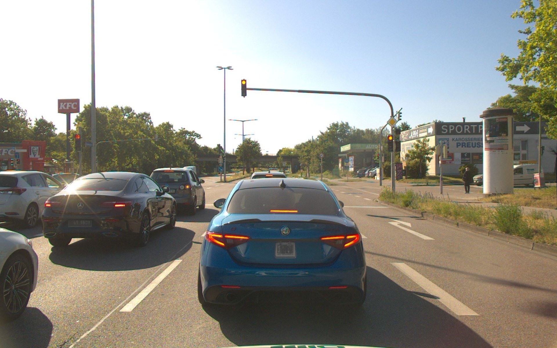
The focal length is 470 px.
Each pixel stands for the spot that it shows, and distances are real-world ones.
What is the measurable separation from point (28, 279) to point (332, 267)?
3.20 metres

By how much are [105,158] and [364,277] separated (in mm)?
71068

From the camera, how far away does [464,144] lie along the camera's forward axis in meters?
55.7

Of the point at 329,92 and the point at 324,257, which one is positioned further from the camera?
the point at 329,92

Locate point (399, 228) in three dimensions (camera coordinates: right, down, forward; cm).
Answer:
(324, 153, 1308)

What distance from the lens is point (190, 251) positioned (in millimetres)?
8929

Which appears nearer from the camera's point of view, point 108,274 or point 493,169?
point 108,274

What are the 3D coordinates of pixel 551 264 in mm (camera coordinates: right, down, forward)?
(4701, 1555, 8212)

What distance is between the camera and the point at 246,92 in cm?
2435

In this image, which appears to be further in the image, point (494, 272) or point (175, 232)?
point (175, 232)

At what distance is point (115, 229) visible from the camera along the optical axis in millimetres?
8471

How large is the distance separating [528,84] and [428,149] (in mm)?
39779

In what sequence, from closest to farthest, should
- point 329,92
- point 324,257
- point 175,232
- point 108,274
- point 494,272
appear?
point 324,257 < point 108,274 < point 494,272 < point 175,232 < point 329,92

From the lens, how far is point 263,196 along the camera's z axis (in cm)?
497

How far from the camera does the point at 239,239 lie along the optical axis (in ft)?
15.2

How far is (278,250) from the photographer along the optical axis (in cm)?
456

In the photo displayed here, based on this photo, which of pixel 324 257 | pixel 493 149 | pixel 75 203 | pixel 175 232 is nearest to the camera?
pixel 324 257

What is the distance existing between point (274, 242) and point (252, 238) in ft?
0.75

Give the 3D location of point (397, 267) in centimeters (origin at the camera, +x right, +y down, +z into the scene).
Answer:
(187, 150, 764)

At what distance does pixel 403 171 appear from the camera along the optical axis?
55719mm

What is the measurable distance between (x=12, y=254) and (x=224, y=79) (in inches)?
2294

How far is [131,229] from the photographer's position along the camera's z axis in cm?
878

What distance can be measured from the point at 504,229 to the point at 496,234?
226mm
